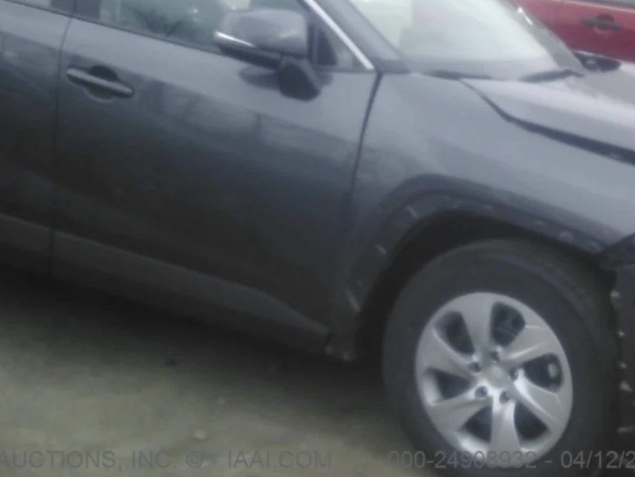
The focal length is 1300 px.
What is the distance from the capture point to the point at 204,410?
14.9 ft

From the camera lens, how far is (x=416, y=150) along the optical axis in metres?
3.89

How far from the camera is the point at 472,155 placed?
381 cm

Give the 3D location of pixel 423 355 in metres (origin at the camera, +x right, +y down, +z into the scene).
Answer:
(0.32, 0.35, 3.92)

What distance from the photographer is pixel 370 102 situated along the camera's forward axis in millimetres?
4011

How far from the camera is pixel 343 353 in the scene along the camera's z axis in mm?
4142

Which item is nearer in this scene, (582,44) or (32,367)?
(32,367)

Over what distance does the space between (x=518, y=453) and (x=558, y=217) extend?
2.29ft

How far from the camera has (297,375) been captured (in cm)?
485

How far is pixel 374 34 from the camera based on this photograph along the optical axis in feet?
13.7

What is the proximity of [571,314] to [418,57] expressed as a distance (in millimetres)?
1078

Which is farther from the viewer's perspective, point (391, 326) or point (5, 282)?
point (5, 282)

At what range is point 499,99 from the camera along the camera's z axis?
156 inches

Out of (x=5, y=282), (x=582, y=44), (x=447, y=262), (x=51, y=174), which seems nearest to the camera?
(x=447, y=262)

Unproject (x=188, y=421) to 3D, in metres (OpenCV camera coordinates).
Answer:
(-0.43, 0.61, 4.45)

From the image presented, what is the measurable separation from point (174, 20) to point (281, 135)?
0.64 m

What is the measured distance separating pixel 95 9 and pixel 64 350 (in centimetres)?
132

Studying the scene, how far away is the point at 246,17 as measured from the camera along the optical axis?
13.4 ft

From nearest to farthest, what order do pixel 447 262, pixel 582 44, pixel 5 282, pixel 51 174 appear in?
pixel 447 262, pixel 51 174, pixel 5 282, pixel 582 44

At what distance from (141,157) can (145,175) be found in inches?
2.5

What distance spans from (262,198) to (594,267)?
1091mm

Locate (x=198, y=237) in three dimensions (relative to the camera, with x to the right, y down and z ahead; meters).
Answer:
(-0.39, 0.00, 4.29)
